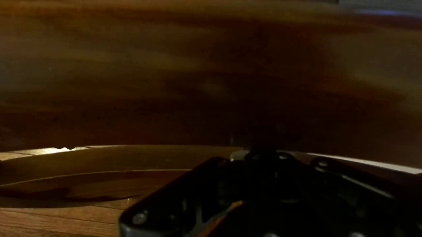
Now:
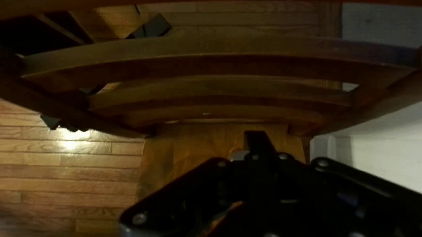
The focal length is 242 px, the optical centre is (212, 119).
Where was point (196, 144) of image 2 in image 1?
hidden
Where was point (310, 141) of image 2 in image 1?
hidden
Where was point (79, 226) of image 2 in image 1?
out of view
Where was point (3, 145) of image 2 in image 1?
out of view
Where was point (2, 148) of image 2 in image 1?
out of view
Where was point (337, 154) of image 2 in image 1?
hidden
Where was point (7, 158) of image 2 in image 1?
out of view
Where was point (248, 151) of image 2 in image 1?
on the gripper
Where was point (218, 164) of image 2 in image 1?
on the gripper
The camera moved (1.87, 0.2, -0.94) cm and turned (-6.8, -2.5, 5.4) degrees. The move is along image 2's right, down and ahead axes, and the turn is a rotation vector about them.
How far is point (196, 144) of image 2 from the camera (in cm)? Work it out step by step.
Same point in image 1: hidden, so can't triangulate
Estimated depth ≈ 56.3 cm
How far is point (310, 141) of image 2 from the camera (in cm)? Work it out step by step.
Same point in image 1: hidden, so can't triangulate
Estimated depth ≈ 97.4 cm
